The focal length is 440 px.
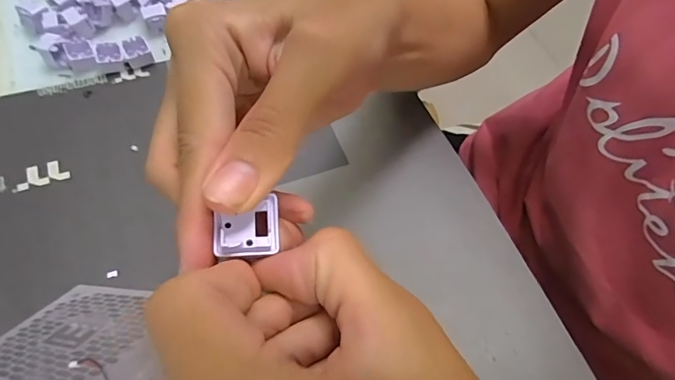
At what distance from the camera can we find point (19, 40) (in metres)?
0.37

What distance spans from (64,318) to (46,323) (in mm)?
10

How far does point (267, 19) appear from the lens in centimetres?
14.7

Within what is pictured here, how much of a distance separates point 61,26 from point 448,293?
0.37m

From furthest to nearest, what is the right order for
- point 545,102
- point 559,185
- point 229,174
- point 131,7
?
point 545,102 → point 131,7 → point 559,185 → point 229,174

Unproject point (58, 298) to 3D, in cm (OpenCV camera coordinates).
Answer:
(-17.4, 6.8, 27.3)

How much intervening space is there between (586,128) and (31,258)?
1.266 ft

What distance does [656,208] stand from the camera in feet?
0.89

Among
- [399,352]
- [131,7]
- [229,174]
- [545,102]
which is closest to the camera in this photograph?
[399,352]

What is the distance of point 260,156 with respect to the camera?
0.433ft

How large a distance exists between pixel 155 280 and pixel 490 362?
8.59 inches

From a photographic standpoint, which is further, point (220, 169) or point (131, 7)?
point (131, 7)

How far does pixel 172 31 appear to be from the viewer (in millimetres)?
145

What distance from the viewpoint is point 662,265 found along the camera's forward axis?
0.27 metres

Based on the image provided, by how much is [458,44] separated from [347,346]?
0.26 metres

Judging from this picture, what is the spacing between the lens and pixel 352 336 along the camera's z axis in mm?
110

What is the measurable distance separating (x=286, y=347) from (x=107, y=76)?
32.2 centimetres

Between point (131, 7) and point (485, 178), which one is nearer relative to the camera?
point (131, 7)

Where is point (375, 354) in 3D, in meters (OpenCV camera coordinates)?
(0.009, 0.039, 0.104)

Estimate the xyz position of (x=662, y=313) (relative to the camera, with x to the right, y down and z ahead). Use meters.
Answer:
(0.213, 0.081, 0.287)

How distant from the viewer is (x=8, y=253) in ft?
0.95

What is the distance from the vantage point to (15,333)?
262mm

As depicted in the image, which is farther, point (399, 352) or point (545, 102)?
point (545, 102)
